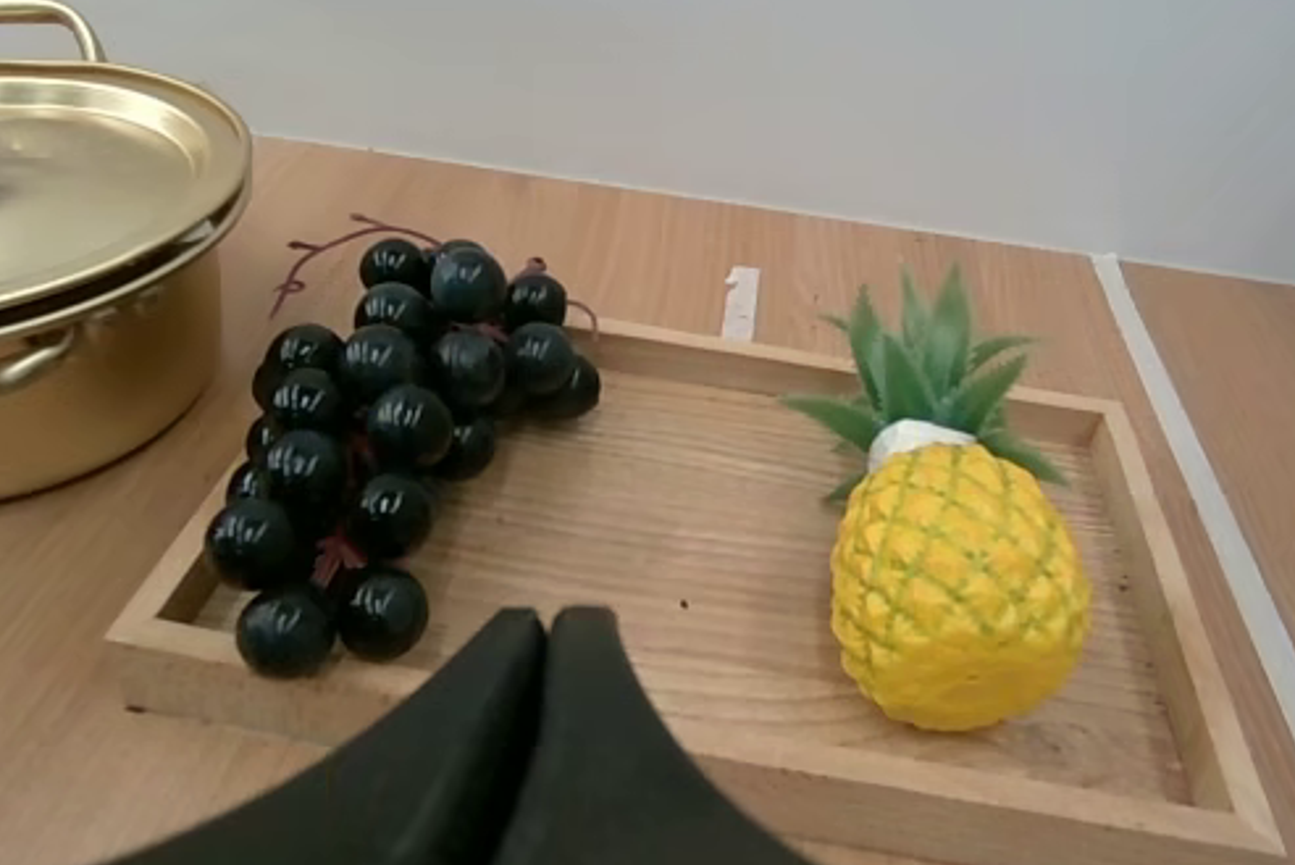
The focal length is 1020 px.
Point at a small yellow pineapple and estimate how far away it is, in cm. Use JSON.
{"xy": [957, 571], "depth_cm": 21.6}
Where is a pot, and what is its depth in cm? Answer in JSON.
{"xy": [27, 216], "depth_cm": 27.5}
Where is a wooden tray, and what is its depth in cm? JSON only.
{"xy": [671, 511], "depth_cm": 30.0}
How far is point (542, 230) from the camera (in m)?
0.447
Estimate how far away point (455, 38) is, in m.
0.455
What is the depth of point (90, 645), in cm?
25.5
